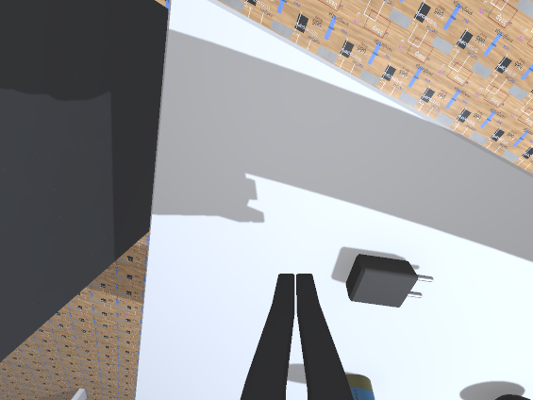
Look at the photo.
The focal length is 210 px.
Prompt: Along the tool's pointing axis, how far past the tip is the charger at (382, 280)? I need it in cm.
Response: ~2.3 cm.

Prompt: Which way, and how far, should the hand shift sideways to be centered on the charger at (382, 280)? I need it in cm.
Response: Right by 6.5 cm.

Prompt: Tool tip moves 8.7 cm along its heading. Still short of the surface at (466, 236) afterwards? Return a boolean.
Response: False

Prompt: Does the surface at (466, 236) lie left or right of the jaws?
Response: Right.

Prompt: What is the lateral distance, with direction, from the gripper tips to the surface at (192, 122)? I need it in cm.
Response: Left by 6.1 cm.

